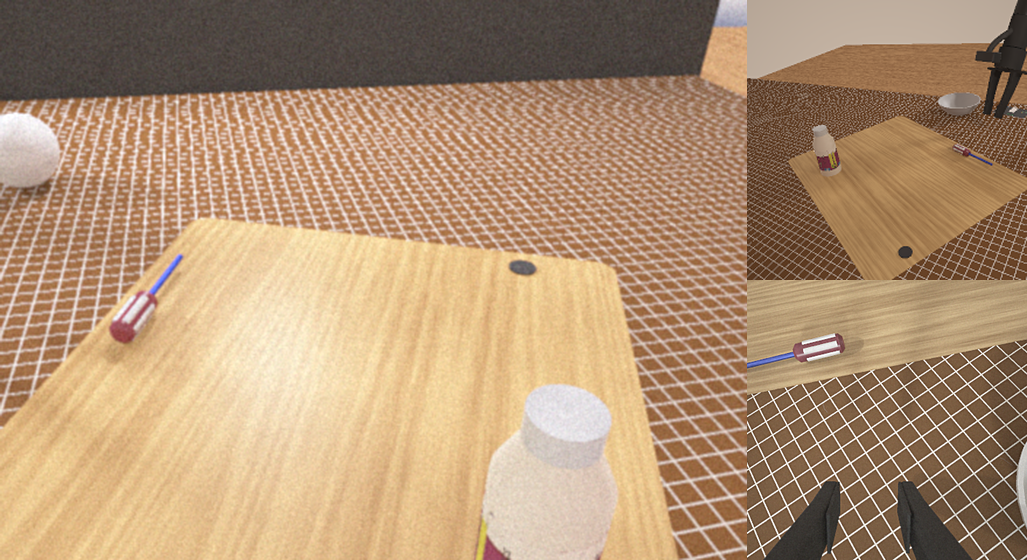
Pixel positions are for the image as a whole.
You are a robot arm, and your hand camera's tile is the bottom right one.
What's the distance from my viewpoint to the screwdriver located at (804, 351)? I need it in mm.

Depth: 179 millimeters.

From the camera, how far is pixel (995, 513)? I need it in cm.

I'd say 15.2 centimeters.

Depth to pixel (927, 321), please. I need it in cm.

I'd say 20.1 centimeters.

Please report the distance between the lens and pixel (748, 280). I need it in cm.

Somewhere near 22.9 centimeters.

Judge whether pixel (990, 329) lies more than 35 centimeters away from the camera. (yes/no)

no

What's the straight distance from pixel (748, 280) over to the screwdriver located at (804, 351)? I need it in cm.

About 13.7 centimeters apart.

